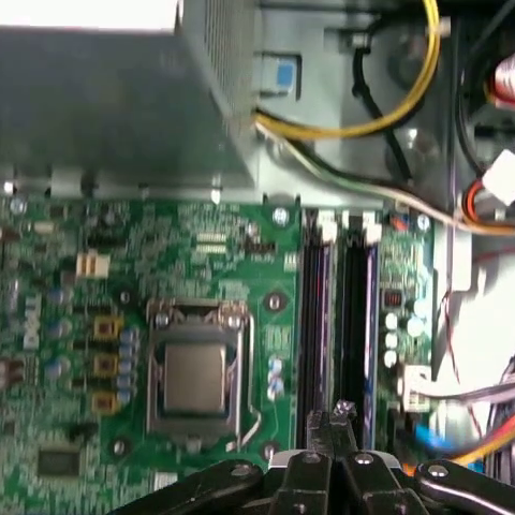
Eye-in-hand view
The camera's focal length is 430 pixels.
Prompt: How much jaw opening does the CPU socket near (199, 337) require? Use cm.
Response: 4.6 cm

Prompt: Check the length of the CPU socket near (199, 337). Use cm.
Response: 6.9 cm

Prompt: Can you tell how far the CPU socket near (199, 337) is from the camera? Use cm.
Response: 20.9 cm

